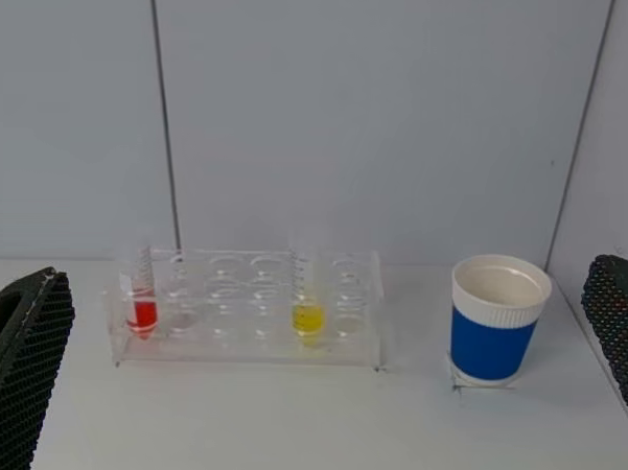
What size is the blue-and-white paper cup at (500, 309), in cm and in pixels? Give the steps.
Physical size ≈ 10.5 cm
Edges: (498, 385), (503, 256)
Size in the image = √((503 − 498)² + (385 − 256)²) = 129 px
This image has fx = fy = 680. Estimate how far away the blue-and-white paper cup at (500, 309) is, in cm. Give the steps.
Distance from the camera = focal length × physical size ÷ size in the image = 680 × 10.5 ÷ 129 = 55.3 cm
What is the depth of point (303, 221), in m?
0.71
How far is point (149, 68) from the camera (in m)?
0.63
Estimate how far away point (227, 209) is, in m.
0.71
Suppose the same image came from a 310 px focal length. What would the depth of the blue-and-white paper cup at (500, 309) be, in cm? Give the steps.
Distance from the camera = focal length × physical size ÷ size in the image = 310 × 10.5 ÷ 129 = 25.2 cm
